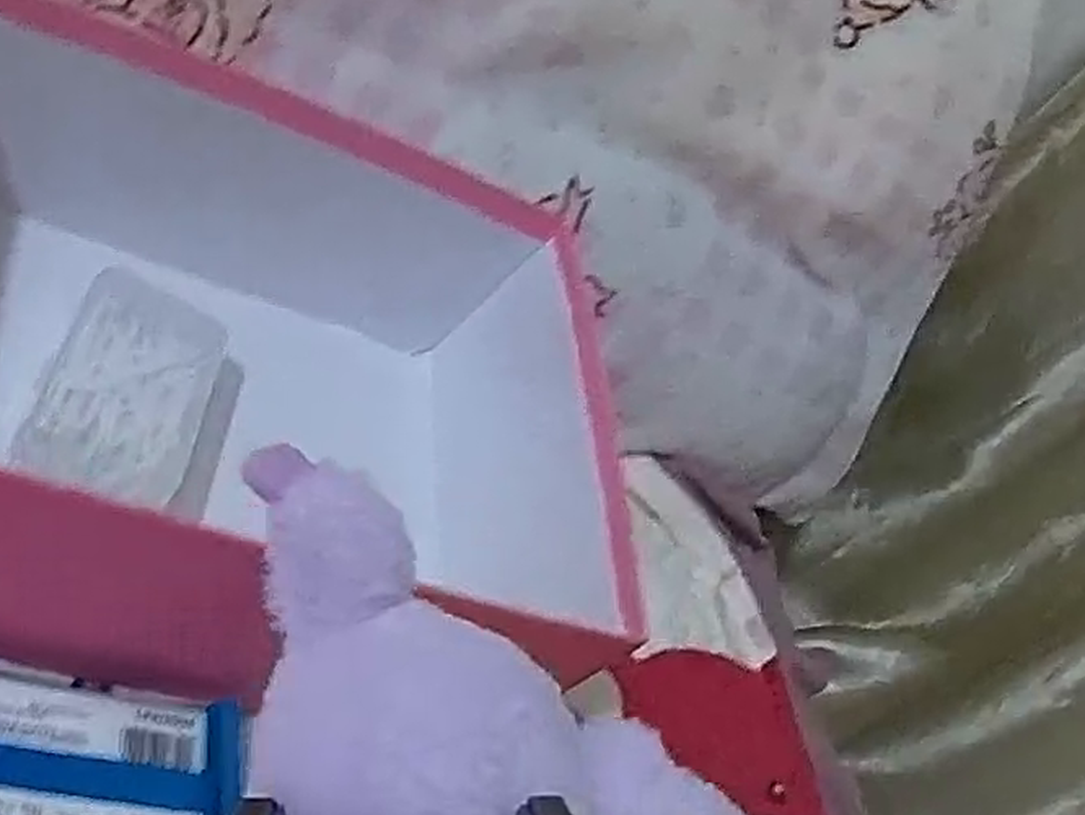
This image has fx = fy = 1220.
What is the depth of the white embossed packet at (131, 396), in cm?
44.3
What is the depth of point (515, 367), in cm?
51.0
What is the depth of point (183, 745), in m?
0.383
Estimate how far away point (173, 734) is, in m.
0.383
